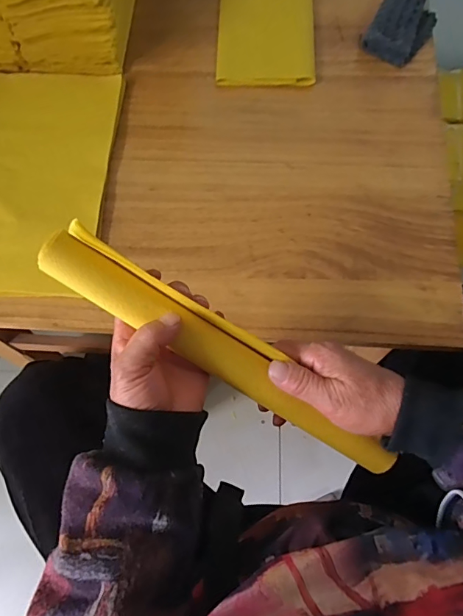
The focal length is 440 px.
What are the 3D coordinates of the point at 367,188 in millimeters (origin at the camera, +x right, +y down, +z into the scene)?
(155, -135, 511)

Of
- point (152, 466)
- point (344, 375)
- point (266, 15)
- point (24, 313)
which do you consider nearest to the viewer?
point (152, 466)

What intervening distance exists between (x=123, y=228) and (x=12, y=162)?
15.7cm

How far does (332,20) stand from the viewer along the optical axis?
24.00 inches

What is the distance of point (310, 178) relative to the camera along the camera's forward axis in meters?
0.516

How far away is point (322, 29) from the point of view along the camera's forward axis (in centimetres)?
60.1

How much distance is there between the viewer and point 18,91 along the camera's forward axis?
1.845ft

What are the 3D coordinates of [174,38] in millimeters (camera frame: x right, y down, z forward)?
(-75, -351, 599)

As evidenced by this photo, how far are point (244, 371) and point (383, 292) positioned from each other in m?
0.208

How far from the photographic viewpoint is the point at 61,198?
0.505 metres

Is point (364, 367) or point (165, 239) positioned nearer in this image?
point (364, 367)

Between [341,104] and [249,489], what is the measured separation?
2.127 ft

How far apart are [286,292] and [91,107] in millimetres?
332

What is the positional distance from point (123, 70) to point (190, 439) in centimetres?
49.0

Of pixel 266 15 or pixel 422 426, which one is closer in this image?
pixel 422 426

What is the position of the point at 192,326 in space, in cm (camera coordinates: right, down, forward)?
(-2.8, 1.4, 31.6)

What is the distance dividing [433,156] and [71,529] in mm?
525

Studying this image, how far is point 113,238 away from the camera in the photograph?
488mm

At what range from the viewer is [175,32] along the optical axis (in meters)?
0.604

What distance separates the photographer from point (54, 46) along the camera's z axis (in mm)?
554

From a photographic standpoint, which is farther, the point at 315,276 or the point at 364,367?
the point at 315,276

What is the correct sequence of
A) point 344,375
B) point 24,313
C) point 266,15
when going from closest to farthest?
point 344,375 → point 24,313 → point 266,15

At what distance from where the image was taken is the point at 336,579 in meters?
0.267
